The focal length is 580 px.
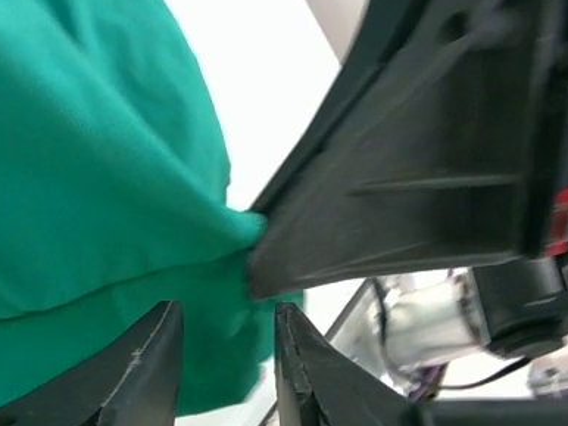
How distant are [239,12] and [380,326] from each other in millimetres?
314

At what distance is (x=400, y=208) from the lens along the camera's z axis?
0.539 ft

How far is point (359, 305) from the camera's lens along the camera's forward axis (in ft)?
1.631

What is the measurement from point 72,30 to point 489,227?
0.803 feet

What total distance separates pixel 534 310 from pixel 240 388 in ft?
0.975

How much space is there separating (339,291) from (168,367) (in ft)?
1.214

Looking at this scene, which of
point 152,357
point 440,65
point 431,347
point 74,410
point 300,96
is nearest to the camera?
point 74,410

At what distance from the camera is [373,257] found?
6.43 inches

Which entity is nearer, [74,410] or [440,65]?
[74,410]

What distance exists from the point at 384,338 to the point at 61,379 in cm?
41.3

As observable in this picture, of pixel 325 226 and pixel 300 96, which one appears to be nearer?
pixel 325 226

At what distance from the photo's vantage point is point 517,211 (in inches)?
6.58

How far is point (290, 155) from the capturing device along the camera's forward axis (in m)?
0.160

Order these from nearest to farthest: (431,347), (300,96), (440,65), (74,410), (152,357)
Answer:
(74,410) → (152,357) → (440,65) → (431,347) → (300,96)

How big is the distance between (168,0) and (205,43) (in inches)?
1.71

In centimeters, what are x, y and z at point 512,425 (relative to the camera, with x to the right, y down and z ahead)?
(1.3, 1.2, 3.3)

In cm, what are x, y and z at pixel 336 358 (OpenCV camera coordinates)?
(0.9, 2.6, 10.0)

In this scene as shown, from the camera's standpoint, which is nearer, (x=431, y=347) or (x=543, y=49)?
(x=543, y=49)

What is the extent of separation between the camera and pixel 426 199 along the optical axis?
0.168 m

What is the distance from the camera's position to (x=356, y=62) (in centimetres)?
16.9

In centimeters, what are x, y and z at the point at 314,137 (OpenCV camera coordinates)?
(0.8, -2.0, 15.9)

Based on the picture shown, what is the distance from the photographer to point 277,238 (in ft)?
0.477

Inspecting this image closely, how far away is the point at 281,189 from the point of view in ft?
0.510
